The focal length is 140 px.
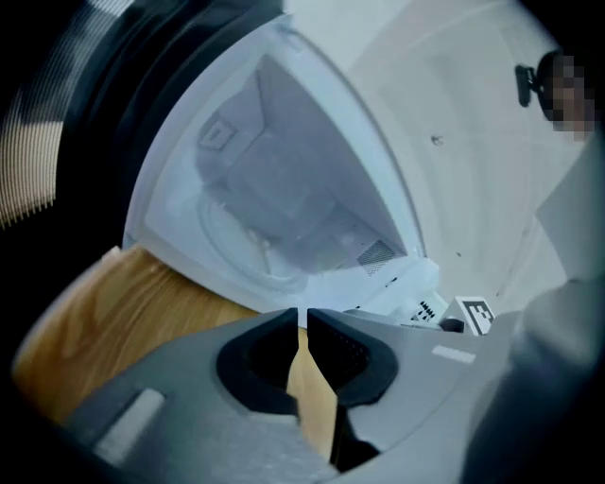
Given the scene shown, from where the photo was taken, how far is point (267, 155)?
314 mm

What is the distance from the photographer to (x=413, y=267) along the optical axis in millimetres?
214

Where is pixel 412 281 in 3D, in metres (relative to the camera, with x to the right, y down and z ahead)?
(0.196, 0.074, 0.215)

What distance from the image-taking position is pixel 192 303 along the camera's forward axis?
0.432 feet

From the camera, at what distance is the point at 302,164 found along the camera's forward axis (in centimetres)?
33.4

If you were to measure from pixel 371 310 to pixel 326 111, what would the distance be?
0.983 feet

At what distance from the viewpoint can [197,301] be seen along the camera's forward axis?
0.139 metres

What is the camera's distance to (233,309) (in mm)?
168

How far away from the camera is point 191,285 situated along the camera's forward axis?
0.146 m

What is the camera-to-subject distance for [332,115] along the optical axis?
0.304ft

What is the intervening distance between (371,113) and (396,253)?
0.201 metres

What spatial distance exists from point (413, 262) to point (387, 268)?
54mm

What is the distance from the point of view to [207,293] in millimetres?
156

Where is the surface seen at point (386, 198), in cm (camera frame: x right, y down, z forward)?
(9.3, -4.7, 14.4)

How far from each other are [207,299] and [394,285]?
0.963 feet

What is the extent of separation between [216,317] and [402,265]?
287 millimetres

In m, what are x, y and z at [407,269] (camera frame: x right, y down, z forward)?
(0.185, 0.053, 0.218)
